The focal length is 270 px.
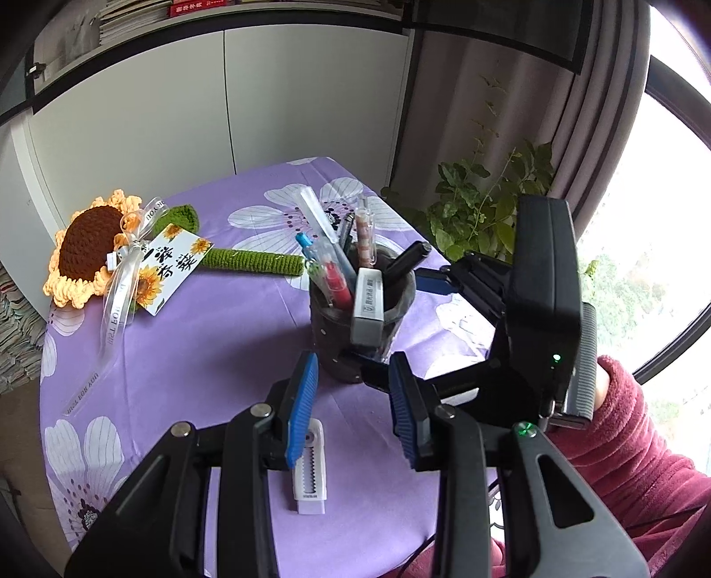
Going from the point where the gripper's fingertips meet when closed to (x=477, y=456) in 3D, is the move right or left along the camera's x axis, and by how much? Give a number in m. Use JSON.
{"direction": "right", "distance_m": 0.030}

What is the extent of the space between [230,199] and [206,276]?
169 mm

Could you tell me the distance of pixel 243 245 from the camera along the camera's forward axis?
1.063 ft

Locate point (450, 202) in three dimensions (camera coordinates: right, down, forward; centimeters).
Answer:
(20.0, -18.9, 53.9)

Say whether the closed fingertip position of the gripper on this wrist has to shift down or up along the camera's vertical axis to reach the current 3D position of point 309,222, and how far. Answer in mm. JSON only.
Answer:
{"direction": "up", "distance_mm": 74}

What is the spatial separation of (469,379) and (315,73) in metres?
0.73

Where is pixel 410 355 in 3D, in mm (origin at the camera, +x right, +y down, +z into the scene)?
(50, 61, 249)

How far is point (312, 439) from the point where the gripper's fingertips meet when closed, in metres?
0.10

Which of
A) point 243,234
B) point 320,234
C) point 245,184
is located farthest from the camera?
point 245,184

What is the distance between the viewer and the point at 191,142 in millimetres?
490

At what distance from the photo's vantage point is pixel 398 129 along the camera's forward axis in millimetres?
798

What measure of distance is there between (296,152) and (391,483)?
767mm

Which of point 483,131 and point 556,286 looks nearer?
point 556,286

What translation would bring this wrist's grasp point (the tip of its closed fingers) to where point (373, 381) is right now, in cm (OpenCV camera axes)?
(1.1, 2.2, 3.4)

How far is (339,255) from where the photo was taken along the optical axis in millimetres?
164

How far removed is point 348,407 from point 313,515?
0.320 feet

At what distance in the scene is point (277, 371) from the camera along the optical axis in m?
0.23

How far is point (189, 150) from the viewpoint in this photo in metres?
0.50

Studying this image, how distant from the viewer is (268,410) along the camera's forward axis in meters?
0.07

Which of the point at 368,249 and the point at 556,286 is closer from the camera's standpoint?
the point at 556,286

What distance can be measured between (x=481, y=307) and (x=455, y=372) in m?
0.06

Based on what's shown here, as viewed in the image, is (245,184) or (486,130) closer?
(245,184)

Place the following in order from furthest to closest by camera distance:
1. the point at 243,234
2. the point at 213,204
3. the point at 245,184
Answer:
the point at 245,184 > the point at 213,204 > the point at 243,234

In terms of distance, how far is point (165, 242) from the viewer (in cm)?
27.0

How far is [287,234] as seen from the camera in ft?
1.13

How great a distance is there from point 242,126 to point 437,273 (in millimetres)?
621

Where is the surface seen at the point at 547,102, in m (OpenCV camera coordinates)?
(0.452, -0.446, 0.407)
